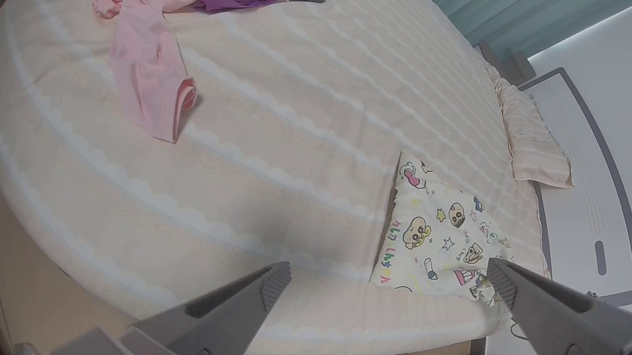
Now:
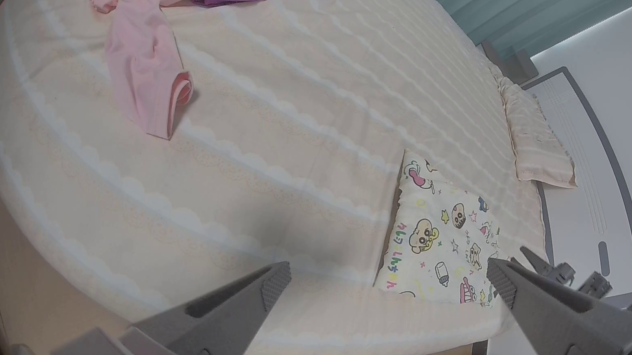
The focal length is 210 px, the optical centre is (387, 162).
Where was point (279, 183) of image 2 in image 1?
[280, 184]
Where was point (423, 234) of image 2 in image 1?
[416, 231]
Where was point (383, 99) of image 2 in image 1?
[380, 102]
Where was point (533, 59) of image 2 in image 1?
[530, 60]
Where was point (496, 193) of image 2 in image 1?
[492, 193]
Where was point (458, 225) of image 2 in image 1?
[456, 224]
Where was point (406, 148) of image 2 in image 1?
[402, 150]
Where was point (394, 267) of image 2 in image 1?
[387, 262]
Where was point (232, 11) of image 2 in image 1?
[233, 18]
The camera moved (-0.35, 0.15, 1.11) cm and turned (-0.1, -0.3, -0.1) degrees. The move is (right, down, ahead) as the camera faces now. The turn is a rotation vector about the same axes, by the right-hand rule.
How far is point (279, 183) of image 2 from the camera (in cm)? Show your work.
In image 1: (280, 184)
Lens distortion: too large to triangulate
Depth by eye ≈ 20.1 cm
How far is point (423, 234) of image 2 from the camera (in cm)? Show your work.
In image 1: (416, 231)
Lens distortion: small
Corrected for the turn = (416, 231) rotated by (0.1, 0.3, 0.1) degrees = (417, 231)
Parallax in x = 417 − 423 = -6 px, too small to triangulate
Depth by eye ≈ 26.2 cm
